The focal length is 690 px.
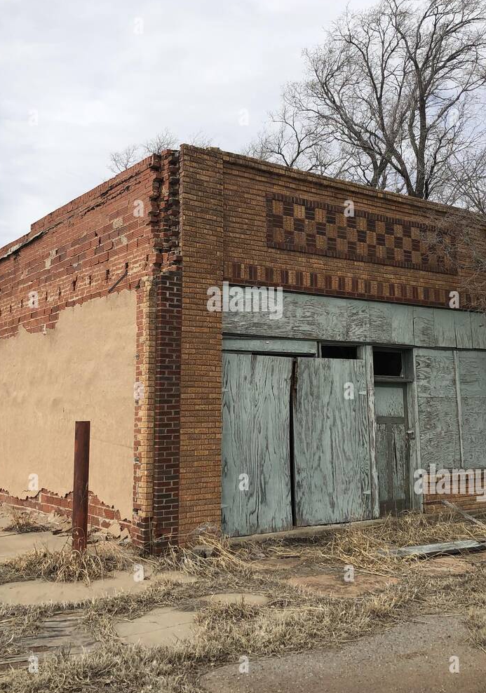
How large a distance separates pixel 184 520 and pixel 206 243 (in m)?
3.50

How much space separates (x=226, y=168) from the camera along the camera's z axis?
930 centimetres

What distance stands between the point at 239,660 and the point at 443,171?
16.6 m

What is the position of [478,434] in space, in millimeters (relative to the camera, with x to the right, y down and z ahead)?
(4036, 1504, 11762)

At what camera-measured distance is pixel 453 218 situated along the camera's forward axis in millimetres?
11581

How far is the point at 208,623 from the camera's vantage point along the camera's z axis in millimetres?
5581

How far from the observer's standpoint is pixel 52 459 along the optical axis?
421 inches

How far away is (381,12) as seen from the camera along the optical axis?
67.7ft

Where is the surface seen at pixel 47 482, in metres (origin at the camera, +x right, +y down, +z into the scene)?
(-3.07, 2.12, 10.80)

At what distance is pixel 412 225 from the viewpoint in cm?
1134

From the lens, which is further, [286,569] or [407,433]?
[407,433]

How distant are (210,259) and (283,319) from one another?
1.42 m

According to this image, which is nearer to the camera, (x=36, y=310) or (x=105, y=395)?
(x=105, y=395)

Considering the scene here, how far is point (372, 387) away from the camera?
34.3 ft

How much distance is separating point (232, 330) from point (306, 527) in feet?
9.52

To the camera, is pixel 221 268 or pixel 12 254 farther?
pixel 12 254

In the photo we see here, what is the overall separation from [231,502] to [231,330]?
2.22 metres

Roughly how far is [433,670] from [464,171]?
9282 mm

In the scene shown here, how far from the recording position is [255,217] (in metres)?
9.46

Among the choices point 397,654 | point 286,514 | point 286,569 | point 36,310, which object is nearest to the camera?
point 397,654

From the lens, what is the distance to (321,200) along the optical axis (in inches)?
402

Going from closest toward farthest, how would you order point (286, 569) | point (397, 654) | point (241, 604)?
point (397, 654) < point (241, 604) < point (286, 569)

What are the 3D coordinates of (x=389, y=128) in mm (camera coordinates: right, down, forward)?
(4553, -6791, 21153)
